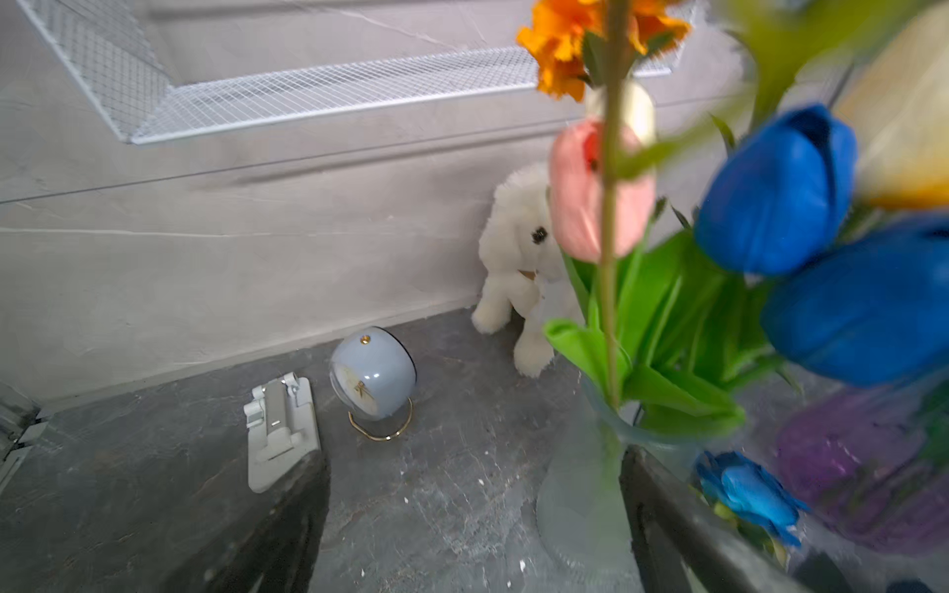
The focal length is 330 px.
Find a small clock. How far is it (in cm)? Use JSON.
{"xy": [373, 375], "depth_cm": 31.7}
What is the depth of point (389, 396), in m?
0.327
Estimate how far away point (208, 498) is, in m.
0.325
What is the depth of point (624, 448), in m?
0.178
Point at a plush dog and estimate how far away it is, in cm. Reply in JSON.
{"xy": [519, 266], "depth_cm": 35.2}
